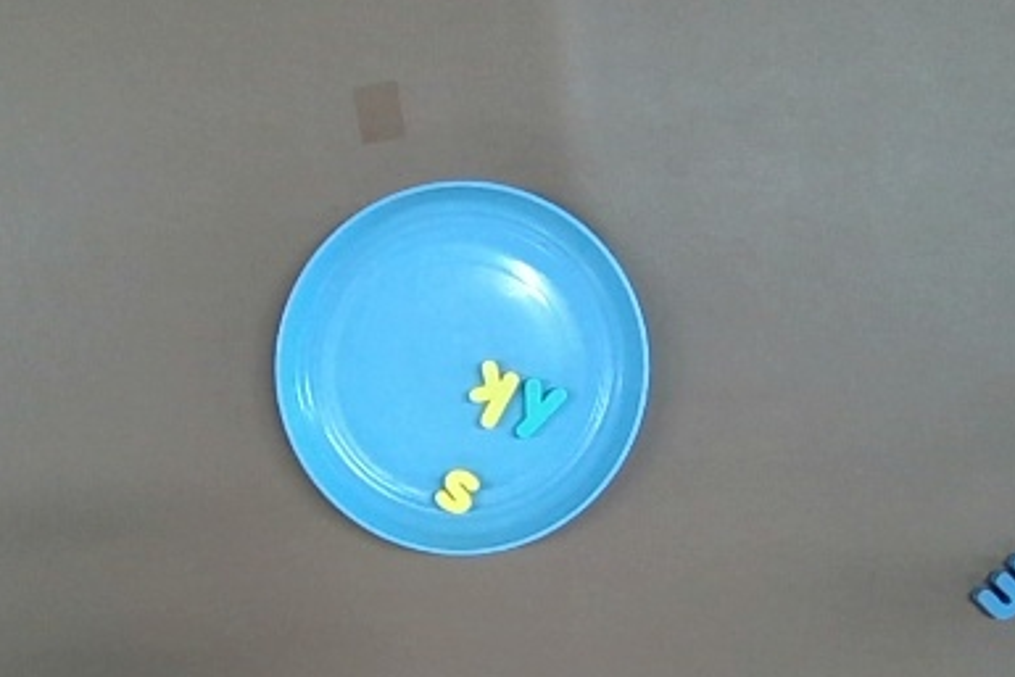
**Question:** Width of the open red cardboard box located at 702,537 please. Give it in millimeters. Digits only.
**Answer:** Not in the image.

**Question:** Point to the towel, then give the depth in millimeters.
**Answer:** Not in view.

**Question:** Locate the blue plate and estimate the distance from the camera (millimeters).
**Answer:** 399,338, 556 mm

